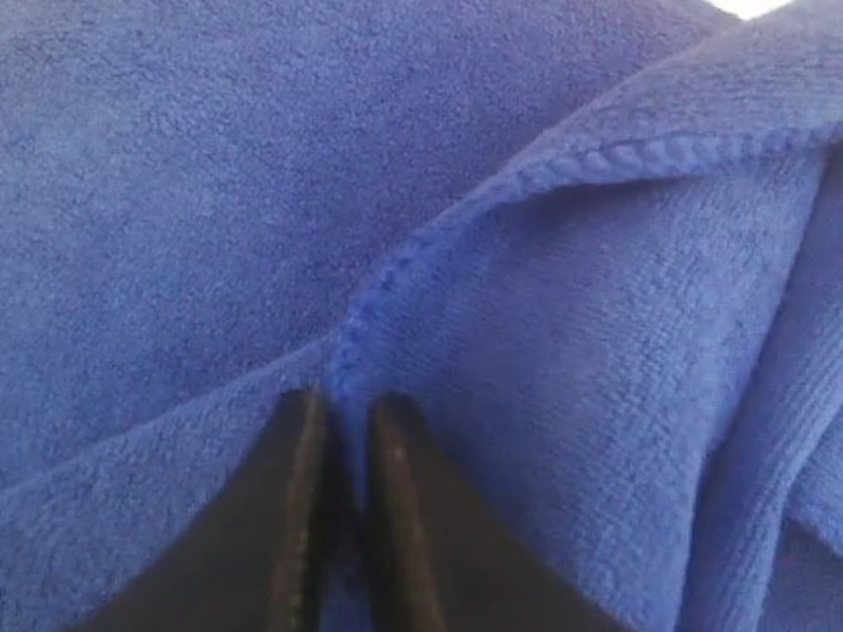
Prompt: Tell me the distance from the viewpoint to the blue towel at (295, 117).
A. 17 cm B. 8 cm
Response: A

Prompt: So if I just push forward from here, do I pass within 2 cm of the blue towel?
A. Yes B. No
Response: B

